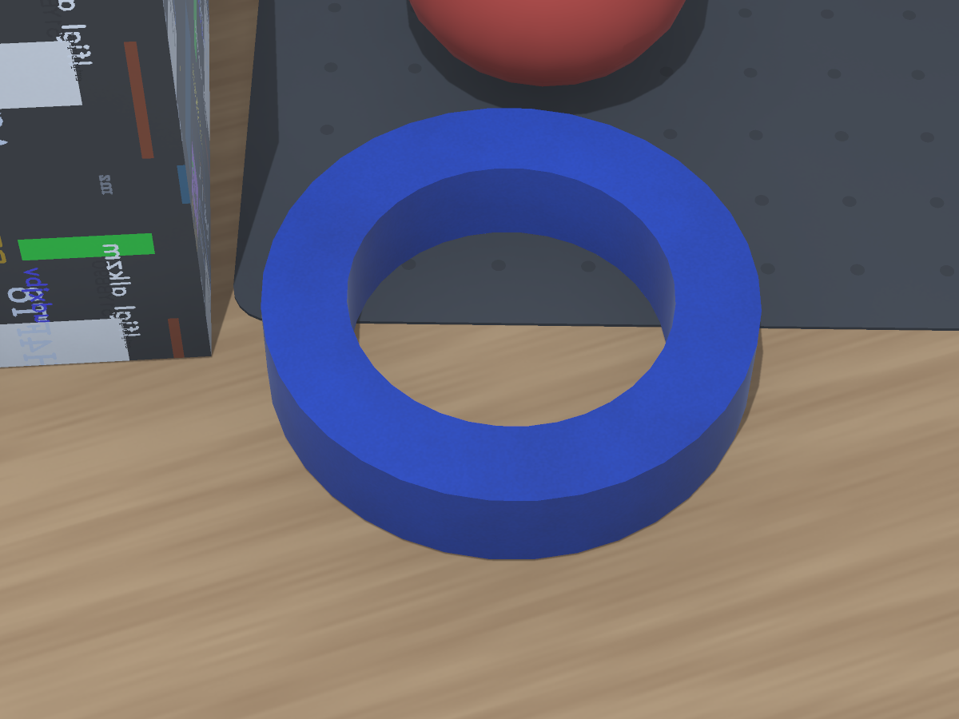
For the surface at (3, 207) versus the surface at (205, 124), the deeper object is the surface at (205, 124).
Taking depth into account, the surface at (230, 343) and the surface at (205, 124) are 6.1 cm apart.
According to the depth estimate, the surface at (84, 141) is 48.5 cm from the camera.
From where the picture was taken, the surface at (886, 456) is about 53.5 cm away.
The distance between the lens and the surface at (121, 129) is 48.3 cm.
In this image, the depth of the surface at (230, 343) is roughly 55.2 cm.
